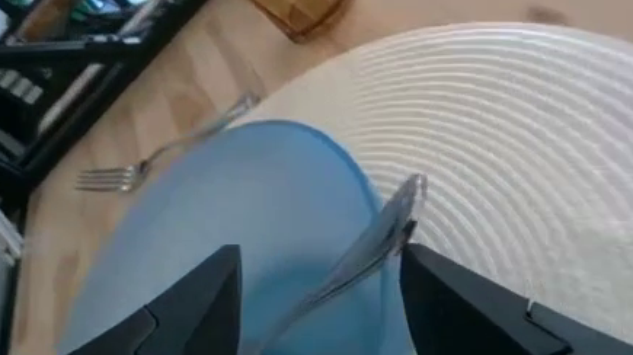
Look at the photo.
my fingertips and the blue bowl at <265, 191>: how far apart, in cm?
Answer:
12.0 centimeters
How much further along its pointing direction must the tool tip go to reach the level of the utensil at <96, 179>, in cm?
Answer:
34.6 centimeters
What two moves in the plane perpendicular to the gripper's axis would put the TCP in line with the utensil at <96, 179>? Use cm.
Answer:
left by 20.0 centimeters; down by 10.0 centimeters
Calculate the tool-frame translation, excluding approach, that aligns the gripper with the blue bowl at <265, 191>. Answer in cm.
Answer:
left by 2.1 centimeters; down by 2.5 centimeters
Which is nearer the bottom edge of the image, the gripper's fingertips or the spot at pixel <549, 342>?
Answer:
the spot at pixel <549, 342>
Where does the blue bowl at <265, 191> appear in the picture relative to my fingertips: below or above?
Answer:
above
